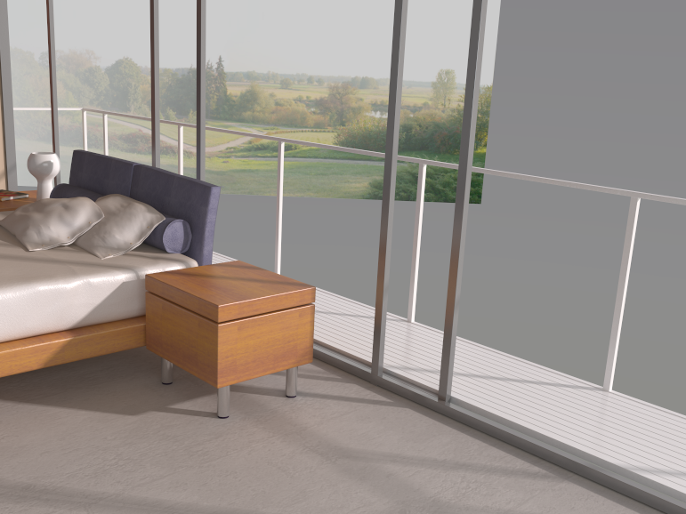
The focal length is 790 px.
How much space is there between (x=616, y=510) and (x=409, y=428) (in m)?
0.97

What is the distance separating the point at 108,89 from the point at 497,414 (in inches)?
871

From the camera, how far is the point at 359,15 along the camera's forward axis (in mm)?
23504

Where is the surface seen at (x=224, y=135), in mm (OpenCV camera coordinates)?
(-3598, -3687, 24080)

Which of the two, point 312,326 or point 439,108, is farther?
point 439,108

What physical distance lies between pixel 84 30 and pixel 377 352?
2178 cm

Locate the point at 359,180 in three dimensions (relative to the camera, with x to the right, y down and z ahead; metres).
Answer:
(0.50, -2.36, 24.65)

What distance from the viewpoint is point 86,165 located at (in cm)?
523

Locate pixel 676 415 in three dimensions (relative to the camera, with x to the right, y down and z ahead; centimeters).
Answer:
(157, 75, 371)

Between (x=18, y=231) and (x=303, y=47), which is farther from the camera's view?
(x=303, y=47)

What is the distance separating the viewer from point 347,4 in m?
23.4

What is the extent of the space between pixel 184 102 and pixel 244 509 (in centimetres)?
2208

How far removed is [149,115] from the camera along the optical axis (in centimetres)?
2380

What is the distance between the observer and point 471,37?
11.2ft

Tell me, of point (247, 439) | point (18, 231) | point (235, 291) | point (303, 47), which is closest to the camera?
point (247, 439)

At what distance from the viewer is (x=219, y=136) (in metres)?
24.1

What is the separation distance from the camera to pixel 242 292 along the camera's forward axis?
362 cm

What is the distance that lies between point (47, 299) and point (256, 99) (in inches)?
823

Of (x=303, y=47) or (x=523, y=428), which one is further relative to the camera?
(x=303, y=47)

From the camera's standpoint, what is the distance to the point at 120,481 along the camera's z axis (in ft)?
9.88

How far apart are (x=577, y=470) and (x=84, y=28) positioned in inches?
902

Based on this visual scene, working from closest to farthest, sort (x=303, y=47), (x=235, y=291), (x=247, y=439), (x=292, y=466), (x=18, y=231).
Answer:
(x=292, y=466)
(x=247, y=439)
(x=235, y=291)
(x=18, y=231)
(x=303, y=47)

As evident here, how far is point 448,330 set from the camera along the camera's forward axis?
3713 millimetres
